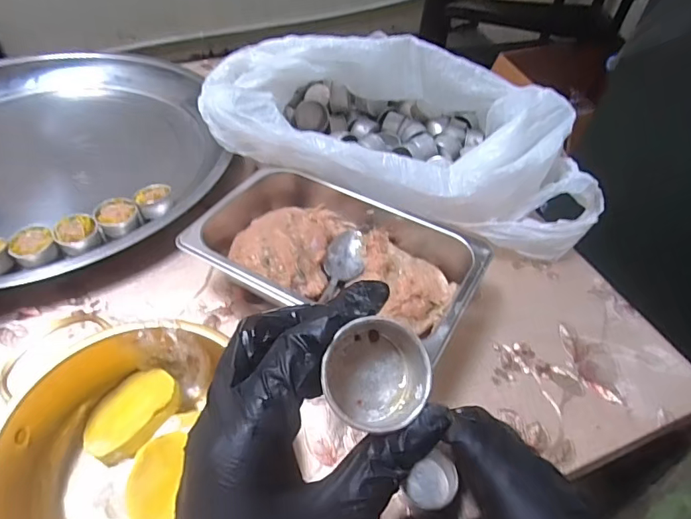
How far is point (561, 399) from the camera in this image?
1.334 feet

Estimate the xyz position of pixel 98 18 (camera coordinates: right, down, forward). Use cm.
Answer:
(-115.4, -112.3, 218.8)

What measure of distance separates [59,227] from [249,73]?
0.27m

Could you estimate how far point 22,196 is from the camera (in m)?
0.58

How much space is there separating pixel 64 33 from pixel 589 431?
2.59 meters

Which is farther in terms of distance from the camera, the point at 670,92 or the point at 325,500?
the point at 670,92

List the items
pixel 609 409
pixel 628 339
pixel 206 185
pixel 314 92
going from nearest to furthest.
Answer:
pixel 609 409, pixel 628 339, pixel 206 185, pixel 314 92

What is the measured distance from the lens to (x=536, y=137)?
1.621 ft

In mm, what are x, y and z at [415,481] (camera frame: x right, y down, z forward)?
(53, 169, 357)

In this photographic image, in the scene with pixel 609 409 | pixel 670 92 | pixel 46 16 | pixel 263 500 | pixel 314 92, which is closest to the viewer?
pixel 263 500

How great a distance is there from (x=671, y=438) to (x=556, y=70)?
1.98 meters

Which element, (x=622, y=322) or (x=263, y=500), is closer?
(x=263, y=500)

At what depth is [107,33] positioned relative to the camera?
222.7cm

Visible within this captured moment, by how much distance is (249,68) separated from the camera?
21.62 inches

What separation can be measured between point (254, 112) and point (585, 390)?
1.414ft

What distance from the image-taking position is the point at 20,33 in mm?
2061

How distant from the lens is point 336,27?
233.4 cm

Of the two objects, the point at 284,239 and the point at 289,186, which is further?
the point at 289,186

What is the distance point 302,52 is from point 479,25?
2300 millimetres

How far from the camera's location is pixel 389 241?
48.4 cm

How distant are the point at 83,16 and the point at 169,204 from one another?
2.19 meters

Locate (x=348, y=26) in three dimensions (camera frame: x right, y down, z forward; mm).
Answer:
(15, -1158, 2332)

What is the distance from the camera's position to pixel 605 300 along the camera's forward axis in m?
0.48
